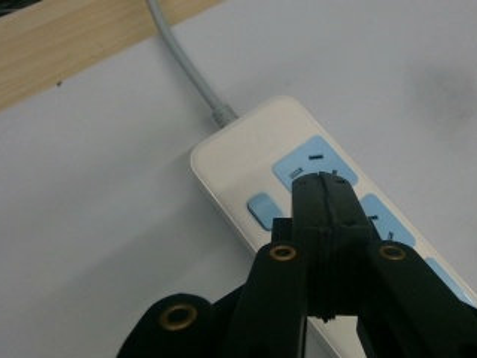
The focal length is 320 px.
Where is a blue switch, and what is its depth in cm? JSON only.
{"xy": [264, 209], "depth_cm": 15.6}
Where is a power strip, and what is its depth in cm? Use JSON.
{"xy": [275, 146], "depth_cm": 16.9}
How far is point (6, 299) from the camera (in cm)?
15.8
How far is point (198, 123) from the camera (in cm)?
20.2
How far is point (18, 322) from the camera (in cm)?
15.5
